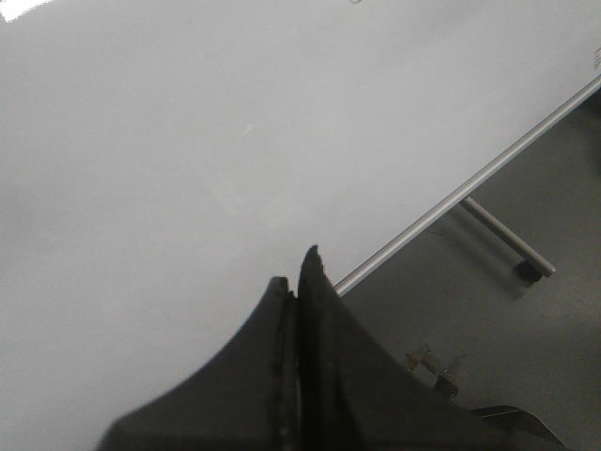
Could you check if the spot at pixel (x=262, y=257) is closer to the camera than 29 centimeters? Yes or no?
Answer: No
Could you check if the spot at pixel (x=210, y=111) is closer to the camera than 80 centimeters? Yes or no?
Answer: Yes
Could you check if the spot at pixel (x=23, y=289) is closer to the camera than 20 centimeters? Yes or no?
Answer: No
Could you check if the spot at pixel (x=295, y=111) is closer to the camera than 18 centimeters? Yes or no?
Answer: No
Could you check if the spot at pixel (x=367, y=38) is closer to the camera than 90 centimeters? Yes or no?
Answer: Yes
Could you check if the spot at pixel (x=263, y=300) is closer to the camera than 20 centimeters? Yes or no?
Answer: Yes
